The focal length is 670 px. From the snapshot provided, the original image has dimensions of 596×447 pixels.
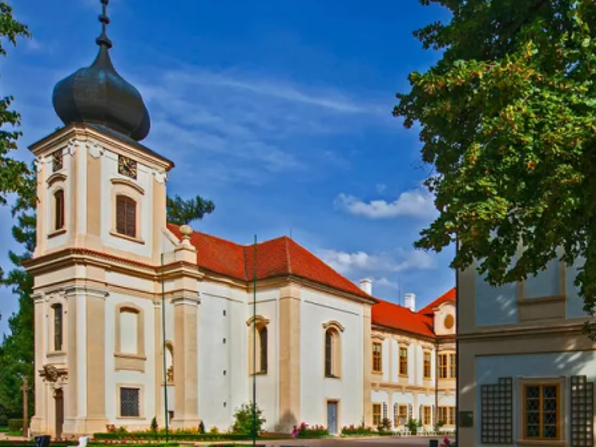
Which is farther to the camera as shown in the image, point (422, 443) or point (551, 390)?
point (422, 443)

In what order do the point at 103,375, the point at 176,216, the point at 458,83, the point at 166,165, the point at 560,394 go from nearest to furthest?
1. the point at 458,83
2. the point at 560,394
3. the point at 103,375
4. the point at 166,165
5. the point at 176,216

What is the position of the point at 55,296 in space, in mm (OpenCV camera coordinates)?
(-12041, 3599, 33147)

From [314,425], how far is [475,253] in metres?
29.2

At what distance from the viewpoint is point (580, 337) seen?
1860 cm

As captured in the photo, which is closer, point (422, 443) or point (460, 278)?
point (460, 278)

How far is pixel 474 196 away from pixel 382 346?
3810 centimetres

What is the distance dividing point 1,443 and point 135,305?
11181 mm

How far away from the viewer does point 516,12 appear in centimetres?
1216

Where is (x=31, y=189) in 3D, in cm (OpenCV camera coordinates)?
(-407, -52, 1027)

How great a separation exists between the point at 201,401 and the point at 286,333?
6.00 metres

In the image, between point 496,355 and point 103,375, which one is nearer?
point 496,355

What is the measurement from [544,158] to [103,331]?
2729 centimetres

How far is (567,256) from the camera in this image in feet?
37.4

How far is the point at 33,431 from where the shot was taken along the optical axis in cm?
3241

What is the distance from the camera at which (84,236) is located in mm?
32862

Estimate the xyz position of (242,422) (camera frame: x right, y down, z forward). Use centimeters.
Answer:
(-297, 1068, 3575)

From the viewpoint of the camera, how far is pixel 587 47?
32.0 ft

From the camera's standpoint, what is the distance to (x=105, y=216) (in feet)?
113

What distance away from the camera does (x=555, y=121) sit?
904cm

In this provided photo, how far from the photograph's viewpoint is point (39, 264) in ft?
111

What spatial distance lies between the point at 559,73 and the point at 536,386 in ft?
39.3

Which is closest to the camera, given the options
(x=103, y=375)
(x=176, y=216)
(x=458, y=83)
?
(x=458, y=83)
